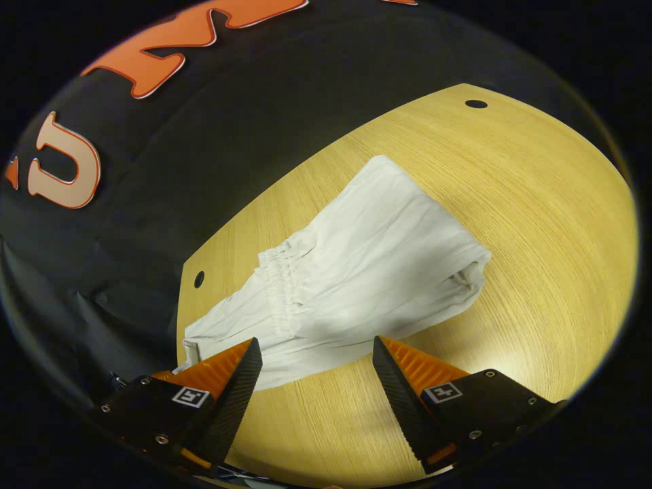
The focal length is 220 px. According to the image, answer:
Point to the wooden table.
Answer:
[540,224]

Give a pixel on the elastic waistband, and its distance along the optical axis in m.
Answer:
(280, 292), 0.282 m

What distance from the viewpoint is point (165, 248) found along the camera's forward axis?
1.977 feet

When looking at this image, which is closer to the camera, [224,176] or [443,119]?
[443,119]

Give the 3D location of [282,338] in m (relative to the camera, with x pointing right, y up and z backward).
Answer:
(-0.058, -0.148, -0.271)

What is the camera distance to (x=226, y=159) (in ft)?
1.418

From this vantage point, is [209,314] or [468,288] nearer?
[468,288]

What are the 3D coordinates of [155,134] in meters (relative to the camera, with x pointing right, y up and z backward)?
(-0.344, 0.264, -0.288)

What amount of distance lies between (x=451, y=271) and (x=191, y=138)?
514 millimetres

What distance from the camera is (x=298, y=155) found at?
1.661 feet

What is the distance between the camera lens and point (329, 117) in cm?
42.9

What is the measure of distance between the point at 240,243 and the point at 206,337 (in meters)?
0.282

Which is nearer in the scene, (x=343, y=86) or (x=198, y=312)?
(x=343, y=86)

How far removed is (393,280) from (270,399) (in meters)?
0.284

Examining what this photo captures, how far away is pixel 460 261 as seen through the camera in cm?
16.1

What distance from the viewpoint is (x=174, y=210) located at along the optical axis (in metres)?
0.492

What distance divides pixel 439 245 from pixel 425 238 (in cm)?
1.5

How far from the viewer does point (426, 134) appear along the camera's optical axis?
1.142 feet

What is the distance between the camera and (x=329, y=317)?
220mm
